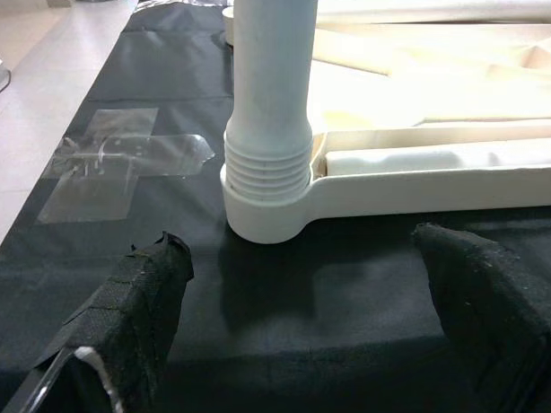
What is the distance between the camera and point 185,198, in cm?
It's roughly 25 centimeters from the lens.

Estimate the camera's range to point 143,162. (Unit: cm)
Somewhere near 28 centimeters.

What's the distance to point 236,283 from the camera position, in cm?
Approximately 20 centimeters.

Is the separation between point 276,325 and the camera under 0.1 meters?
no

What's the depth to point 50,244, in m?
0.22 meters from the camera.

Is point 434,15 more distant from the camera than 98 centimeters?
no

